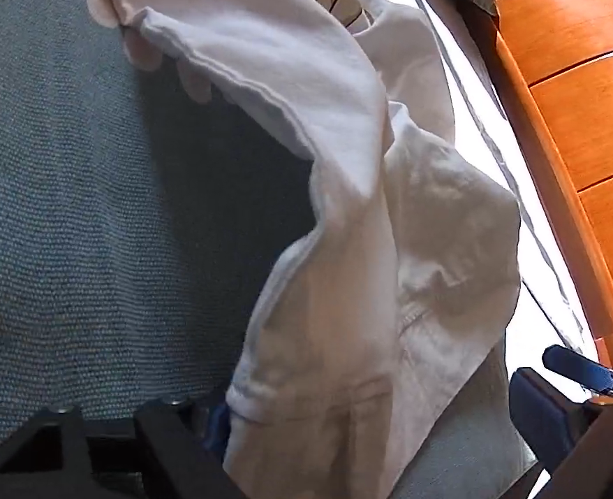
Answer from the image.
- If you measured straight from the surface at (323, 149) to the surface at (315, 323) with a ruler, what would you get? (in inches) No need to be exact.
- Roughly 2 in
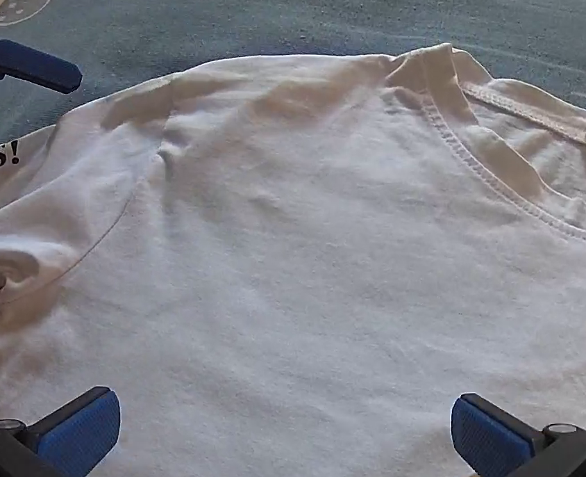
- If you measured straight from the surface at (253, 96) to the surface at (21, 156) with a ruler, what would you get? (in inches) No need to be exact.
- Roughly 5 in
